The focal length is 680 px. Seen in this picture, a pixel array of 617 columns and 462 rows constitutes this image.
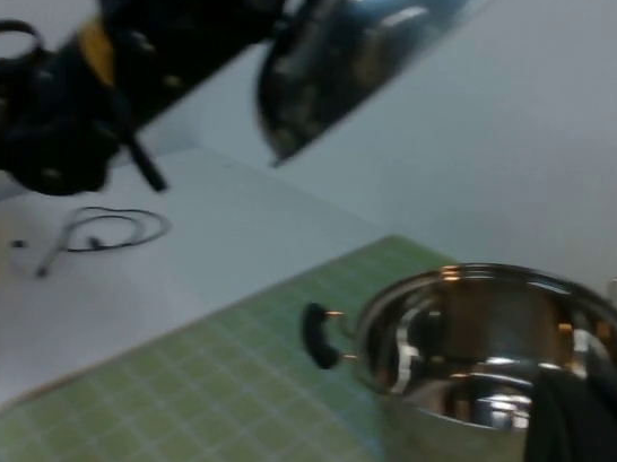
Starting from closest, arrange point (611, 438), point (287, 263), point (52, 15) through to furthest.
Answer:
1. point (611, 438)
2. point (287, 263)
3. point (52, 15)

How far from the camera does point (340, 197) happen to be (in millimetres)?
1038

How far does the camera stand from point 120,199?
1.082 meters

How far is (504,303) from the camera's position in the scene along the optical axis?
64.6 centimetres

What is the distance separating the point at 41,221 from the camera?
1038mm

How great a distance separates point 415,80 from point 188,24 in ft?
1.907

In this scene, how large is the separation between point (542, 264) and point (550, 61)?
24.2 centimetres

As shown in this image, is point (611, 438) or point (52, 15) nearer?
point (611, 438)

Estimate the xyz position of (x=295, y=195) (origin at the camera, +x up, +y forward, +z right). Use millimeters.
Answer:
(53, 1042, -20)

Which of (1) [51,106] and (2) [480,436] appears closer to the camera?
(1) [51,106]

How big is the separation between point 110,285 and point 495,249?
0.486 metres

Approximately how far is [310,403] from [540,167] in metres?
0.358

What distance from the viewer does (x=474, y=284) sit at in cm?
64.3

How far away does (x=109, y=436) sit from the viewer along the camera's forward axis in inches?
25.47

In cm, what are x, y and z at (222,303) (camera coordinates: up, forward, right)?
(-8.7, 81.9, -10.3)

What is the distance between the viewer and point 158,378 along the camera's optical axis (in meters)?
0.709

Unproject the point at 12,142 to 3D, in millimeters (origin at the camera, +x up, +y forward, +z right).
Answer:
(45, 355, -151)

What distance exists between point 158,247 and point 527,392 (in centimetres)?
52.4

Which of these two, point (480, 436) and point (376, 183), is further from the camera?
point (376, 183)

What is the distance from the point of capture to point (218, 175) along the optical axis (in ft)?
3.700

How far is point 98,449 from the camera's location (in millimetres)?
635

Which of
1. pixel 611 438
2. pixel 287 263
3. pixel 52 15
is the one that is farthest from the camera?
pixel 52 15

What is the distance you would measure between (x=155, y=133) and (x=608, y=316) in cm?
87.7
